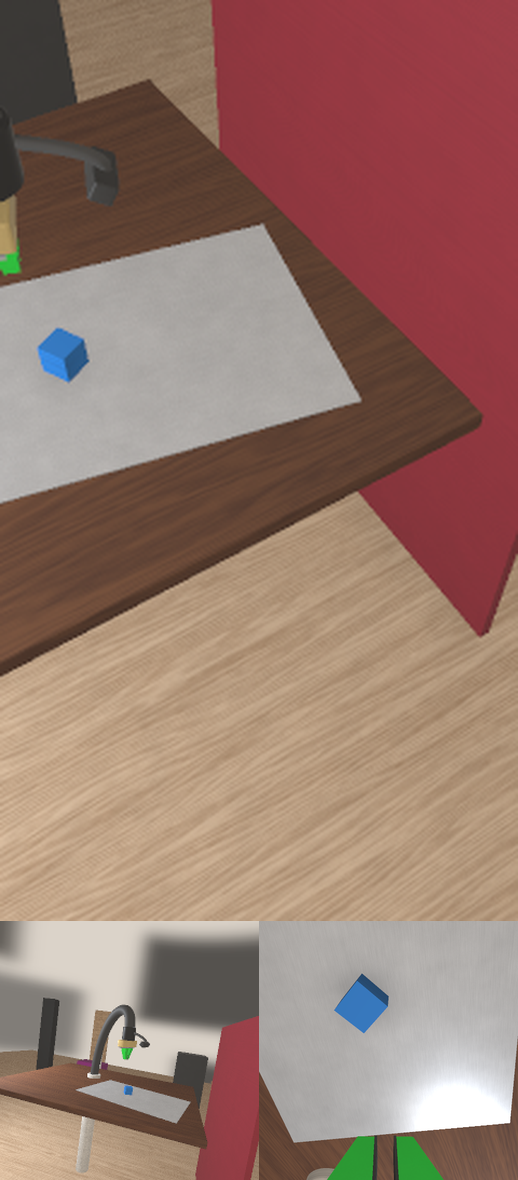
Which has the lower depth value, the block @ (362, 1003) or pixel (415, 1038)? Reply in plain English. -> The block @ (362, 1003) is the nearer one.
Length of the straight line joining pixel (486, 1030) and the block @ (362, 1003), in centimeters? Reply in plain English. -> About 15.7 centimeters, straight-line.
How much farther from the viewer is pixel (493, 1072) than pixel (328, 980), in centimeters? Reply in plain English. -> The gap is 5.3 centimeters.
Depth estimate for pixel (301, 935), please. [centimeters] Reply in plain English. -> Roughly 25.0 centimeters from the viewpoint.
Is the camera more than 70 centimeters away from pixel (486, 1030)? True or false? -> false
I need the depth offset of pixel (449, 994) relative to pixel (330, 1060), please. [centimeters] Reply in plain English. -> Depth difference is -4.5 centimeters.
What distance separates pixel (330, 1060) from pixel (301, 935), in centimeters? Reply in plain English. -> About 15.4 centimeters.
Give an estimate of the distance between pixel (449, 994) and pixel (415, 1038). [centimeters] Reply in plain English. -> Around 6.7 centimeters.
